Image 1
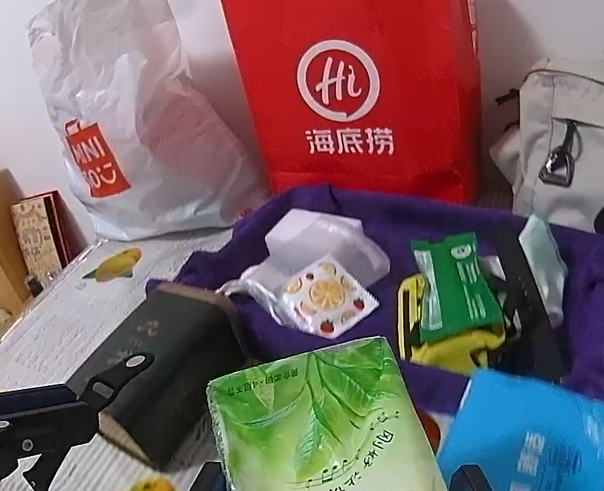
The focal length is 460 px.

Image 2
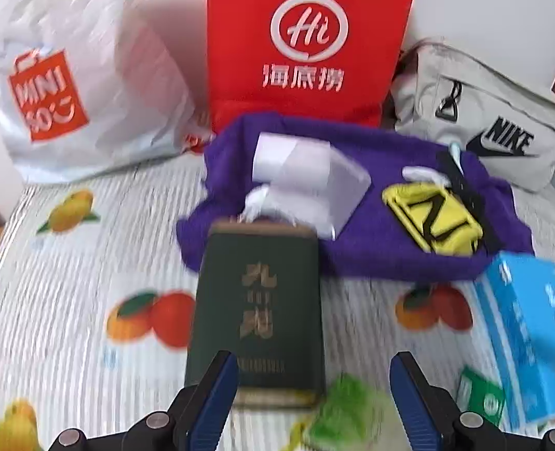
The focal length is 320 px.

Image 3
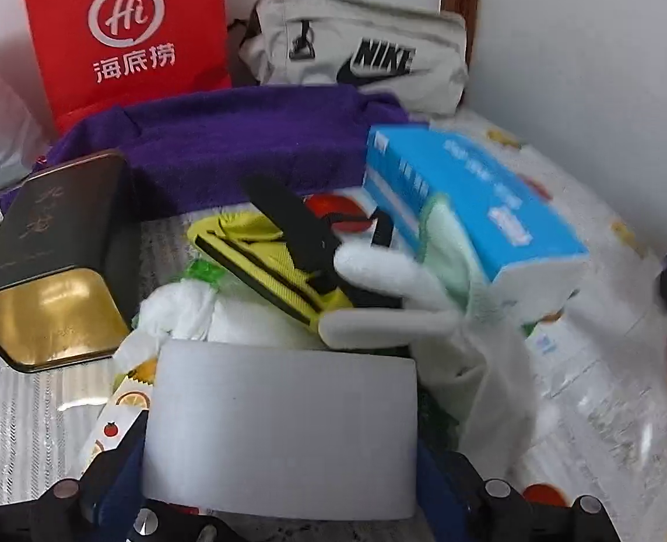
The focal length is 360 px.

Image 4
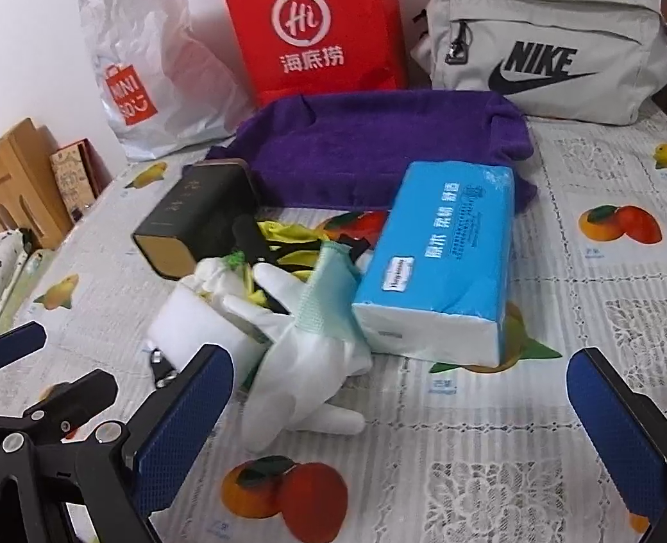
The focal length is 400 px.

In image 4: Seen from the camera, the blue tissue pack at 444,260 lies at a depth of 24 centimeters.
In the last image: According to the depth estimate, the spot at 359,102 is 52 centimeters from the camera.
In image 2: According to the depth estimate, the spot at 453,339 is 24 centimeters from the camera.
